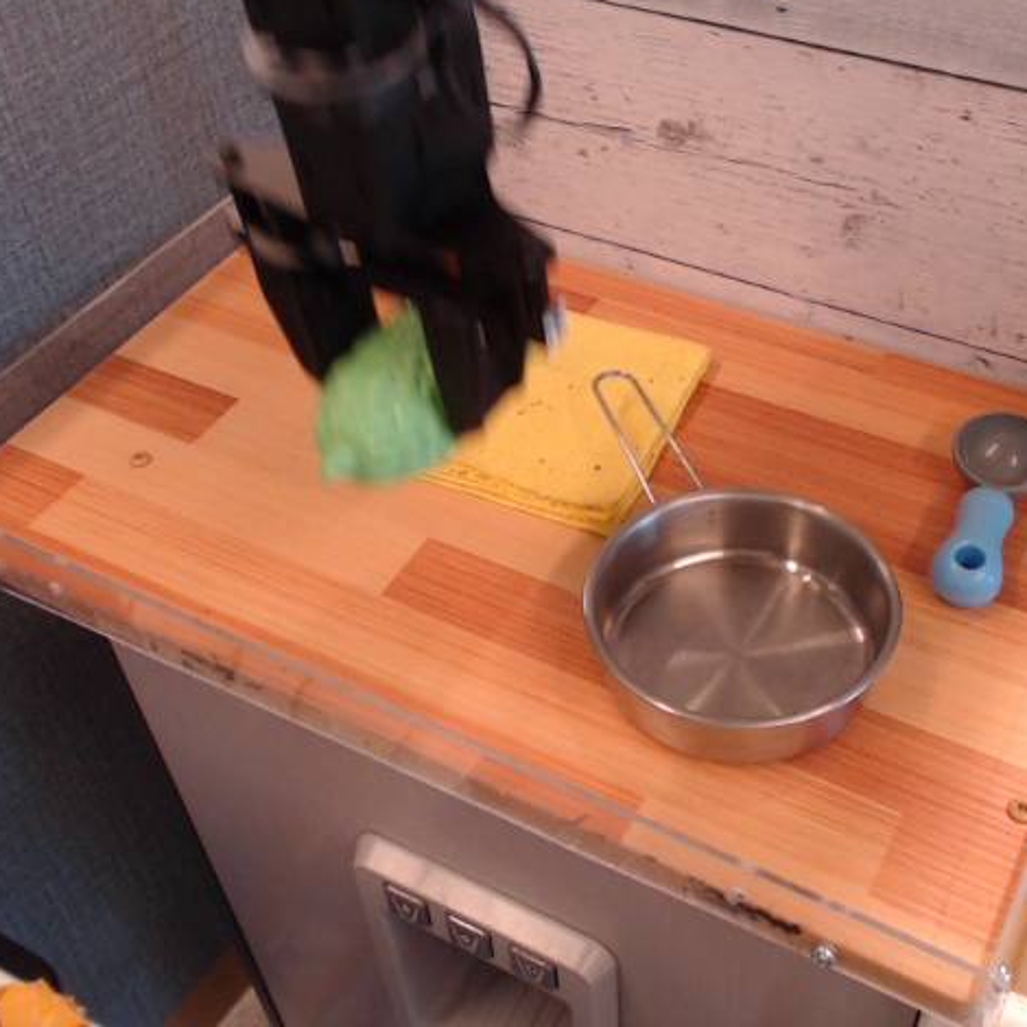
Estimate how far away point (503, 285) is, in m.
0.331
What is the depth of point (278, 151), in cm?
34.6
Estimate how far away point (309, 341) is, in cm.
36.5
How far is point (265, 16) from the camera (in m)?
0.283
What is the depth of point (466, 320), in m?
0.322
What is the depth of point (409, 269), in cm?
34.0
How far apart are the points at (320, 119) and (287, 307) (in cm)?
7.0
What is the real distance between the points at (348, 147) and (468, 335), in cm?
5.2
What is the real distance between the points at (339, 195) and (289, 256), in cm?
3.7
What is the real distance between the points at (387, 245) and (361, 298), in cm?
5.9
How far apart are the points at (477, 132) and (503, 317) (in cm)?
4.8
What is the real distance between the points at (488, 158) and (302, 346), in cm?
7.6
